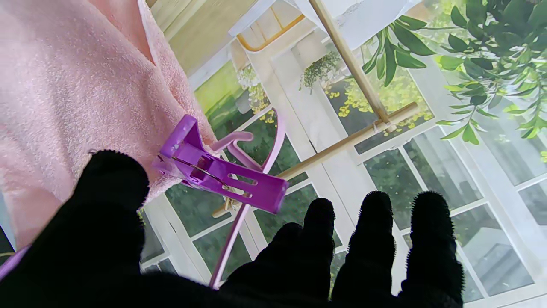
If I drew a straight line from the spot at pixel (519, 205) to the spot at pixel (526, 139), how long would it be (centimeters)? That's roughly 12.6 centimeters.
The spot at pixel (520, 99) is how far from the spot at pixel (502, 28) (centimeters)? Somewhere around 13.5 centimeters.
The spot at pixel (520, 99) — depth (centimeters)? Looks like 42.9 centimeters.
I'd like the distance from the camera to the spot at pixel (483, 141). Answer in centimeters. The depth is 45.5 centimeters.
Which is closer to the camera if you compare the spot at pixel (236, 95) and the spot at pixel (502, 28)? The spot at pixel (502, 28) is closer to the camera.
Please determine how far apart the spot at pixel (236, 95) and the spot at pixel (277, 49) are. Answer in centimeters. Around 15.9 centimeters, point to point.
